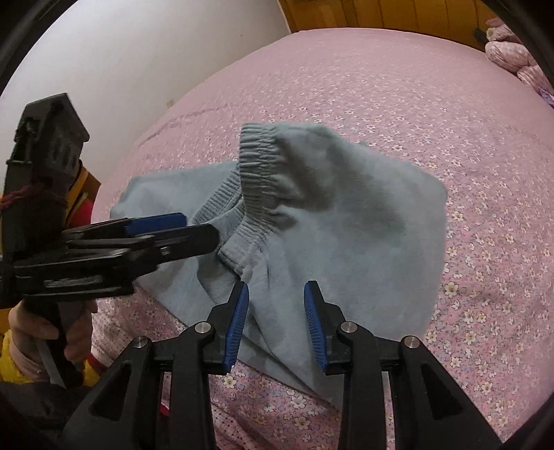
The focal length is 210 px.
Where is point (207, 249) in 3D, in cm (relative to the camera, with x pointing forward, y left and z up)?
(13.0, 4.4, -1.1)

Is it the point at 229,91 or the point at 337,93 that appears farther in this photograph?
the point at 229,91

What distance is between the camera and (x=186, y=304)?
15.2 centimetres

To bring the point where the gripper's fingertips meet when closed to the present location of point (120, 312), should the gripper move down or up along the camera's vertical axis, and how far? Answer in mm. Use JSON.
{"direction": "down", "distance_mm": 53}

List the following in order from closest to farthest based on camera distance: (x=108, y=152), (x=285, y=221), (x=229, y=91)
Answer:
(x=285, y=221) < (x=229, y=91) < (x=108, y=152)

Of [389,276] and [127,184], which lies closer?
[389,276]

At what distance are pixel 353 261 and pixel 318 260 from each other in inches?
0.89

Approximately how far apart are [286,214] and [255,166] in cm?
4.0

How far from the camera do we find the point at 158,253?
107 millimetres

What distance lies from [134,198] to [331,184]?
0.935 feet

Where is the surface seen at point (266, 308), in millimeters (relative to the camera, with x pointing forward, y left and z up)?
(127, 6, -48)

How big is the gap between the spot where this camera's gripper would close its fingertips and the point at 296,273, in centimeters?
1.6

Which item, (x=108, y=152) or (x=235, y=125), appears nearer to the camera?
(x=235, y=125)

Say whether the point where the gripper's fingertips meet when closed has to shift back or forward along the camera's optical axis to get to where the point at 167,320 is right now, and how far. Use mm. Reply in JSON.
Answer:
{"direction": "forward", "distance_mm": 26}

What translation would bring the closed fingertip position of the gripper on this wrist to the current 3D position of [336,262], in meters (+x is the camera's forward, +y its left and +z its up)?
(0.000, -0.037, 0.017)

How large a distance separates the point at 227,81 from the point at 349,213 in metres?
0.560

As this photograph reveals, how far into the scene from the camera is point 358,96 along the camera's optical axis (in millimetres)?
242

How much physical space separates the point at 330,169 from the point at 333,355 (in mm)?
113

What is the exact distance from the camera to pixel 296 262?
0.447ft

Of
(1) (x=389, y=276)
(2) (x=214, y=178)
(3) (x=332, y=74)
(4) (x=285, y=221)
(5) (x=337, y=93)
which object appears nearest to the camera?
(1) (x=389, y=276)

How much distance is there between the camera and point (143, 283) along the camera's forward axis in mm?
183

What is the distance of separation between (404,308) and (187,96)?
2.544 ft

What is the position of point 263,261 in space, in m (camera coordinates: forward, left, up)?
(0.143, 0.008, -0.020)

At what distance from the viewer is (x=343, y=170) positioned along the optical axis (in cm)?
13.6

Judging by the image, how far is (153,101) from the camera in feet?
4.049

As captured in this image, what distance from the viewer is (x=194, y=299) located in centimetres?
15.2

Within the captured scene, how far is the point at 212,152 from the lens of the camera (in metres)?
0.258
